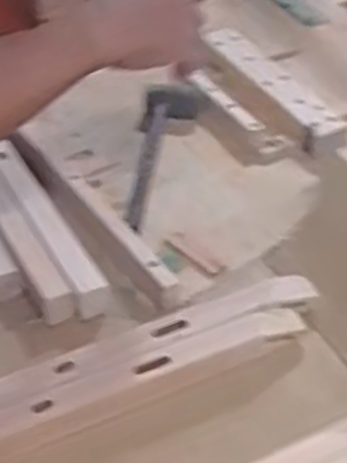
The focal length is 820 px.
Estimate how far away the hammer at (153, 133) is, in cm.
109.4
